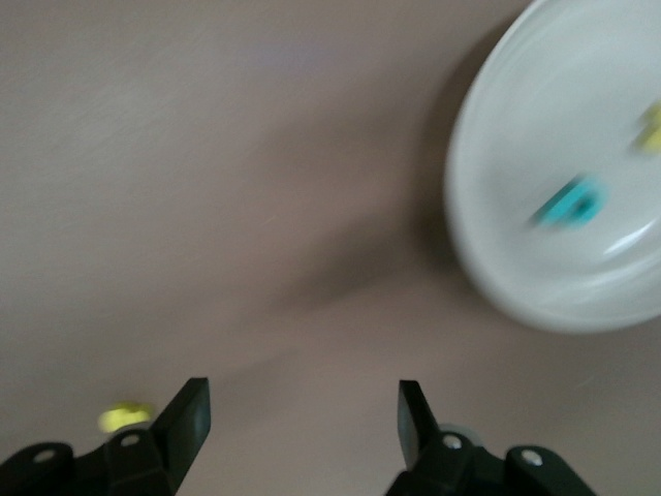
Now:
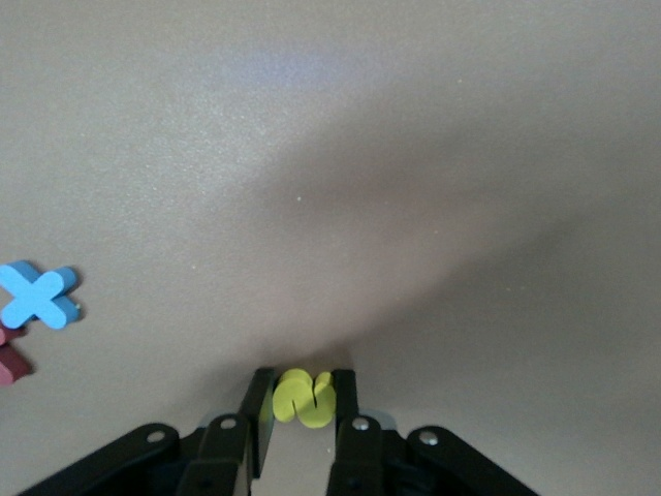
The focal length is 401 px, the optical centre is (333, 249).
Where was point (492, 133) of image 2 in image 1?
[214, 289]
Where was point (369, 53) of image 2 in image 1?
[139, 244]
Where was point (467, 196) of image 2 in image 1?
[203, 320]
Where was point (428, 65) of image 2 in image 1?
[174, 252]
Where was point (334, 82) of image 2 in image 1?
[119, 258]
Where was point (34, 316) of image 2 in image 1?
out of view
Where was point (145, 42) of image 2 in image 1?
out of view
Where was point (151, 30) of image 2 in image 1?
[2, 224]
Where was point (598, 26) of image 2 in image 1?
[268, 238]
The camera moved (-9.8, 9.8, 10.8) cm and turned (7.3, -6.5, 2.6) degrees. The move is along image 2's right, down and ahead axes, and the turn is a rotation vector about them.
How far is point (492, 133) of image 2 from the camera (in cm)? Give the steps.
Match in image 1: (214, 289)
Lens distortion: small
With the camera's turn undone = (214, 289) rotated by (-7.3, 6.5, -2.6) degrees = (263, 344)
Parallax in x = 263 - 492 = -229 px
Pixels from centre = 263 - 333 = -70 px
Depth = (focal length · move right - pixels from centre · move ahead) / parallax = (401 · (-9.8) - (-70) · 10.8) / (-229) = (-3929.8 - (-756)) / (-229) = -3173.8 / (-229) = 13.9 cm
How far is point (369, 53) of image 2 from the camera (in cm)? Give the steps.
Match in image 1: (139, 244)
Lens distortion: small
With the camera's turn undone = (139, 244) rotated by (-7.3, 6.5, -2.6) degrees = (192, 302)
Parallax in y = 302 - 53 = 249 px
Pixels from centre = 302 - 249 = 53 px
Depth = (focal length · move down - pixels from centre · move ahead) / parallax = (401 · 9.8 - 53 · 10.8) / 249 = (3929.8 - 572.4) / 249 = 3357.4 / 249 = 13.5 cm
